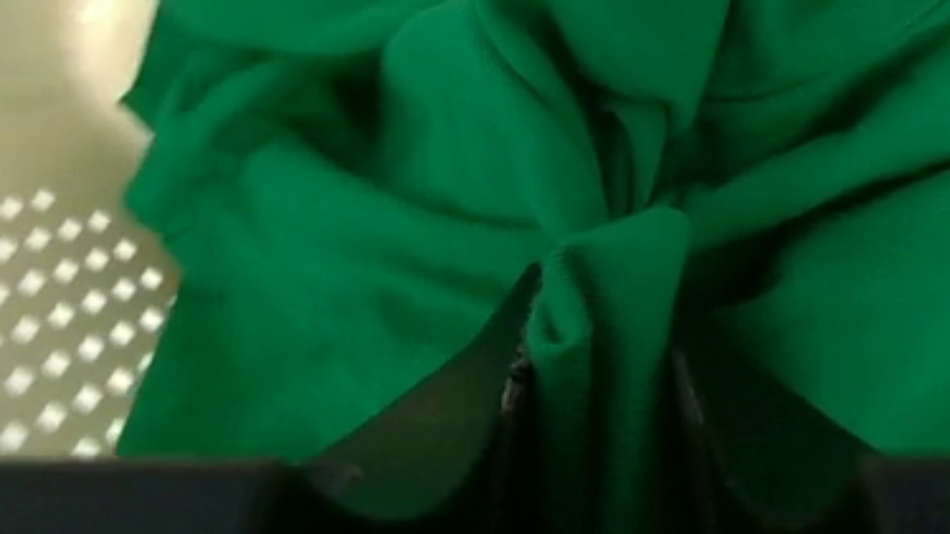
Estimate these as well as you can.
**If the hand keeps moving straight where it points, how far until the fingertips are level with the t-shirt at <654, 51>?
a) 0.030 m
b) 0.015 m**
a)

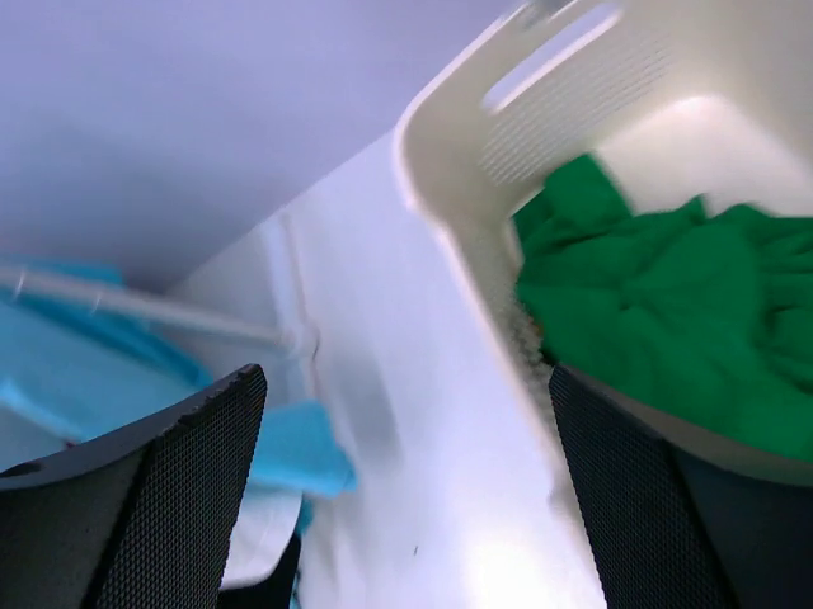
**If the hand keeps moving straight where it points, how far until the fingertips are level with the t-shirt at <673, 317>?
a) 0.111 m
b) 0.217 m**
a)

